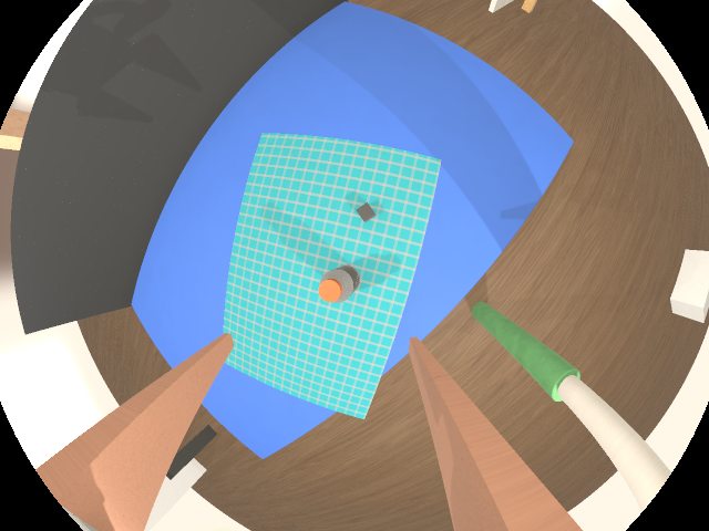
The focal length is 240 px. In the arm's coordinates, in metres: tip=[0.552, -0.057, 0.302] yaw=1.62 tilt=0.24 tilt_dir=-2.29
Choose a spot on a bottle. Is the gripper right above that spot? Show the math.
Bottle: pixel (339, 284)
Spot straight below the gripper: (373, 272)
Gap right in the image ≈ -0.034 m
Gap up in the image ≈ -0.004 m
Image right, in the arm's axes = (cos(yaw), sin(yaw)) = (cos(1.62), sin(1.62)) = (-0.049, 0.999)
Image up, in the arm's axes = (-sin(yaw), cos(yaw)) = (-0.999, -0.049)
Move = gap right × image right + gap up × image up = -0.034 × (-0.049, 0.999) + (-0.004) × (-0.999, -0.049) = (0.006, -0.034) m
New position = tip + move = (0.552, -0.057) + (0.006, -0.034) = (0.558, -0.091) m
Length of the move = √(0.006² + (-0.034)²) = 0.035 m
Lined up (within 0.02 m)? 0.035 ≥ 0.02, so no
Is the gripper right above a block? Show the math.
Block: pixel (366, 211)
Spot straight below the gripper: (373, 272)
Gap right in the image ≈ -0.009 m
Gap up in the image ≈ 0.103 m
Image right, in the arm's axes = (cos(yaw), sin(yaw)) = (cos(1.62), sin(1.62)) = (-0.049, 0.999)
Image up, in the arm's axes = (-sin(yaw), cos(yaw)) = (-0.999, -0.049)
Move = gap right × image right + gap up × image up = -0.009 × (-0.049, 0.999) + 0.103 × (-0.999, -0.049) = (-0.102, -0.014) m
New position = tip + move = (0.552, -0.057) + (-0.102, -0.014) = (0.450, -0.071) m
Length of the move = √((-0.102)² + (-0.014)²) = 0.103 m
Lined up (within 0.02 m)? 0.103 ≥ 0.02, so no
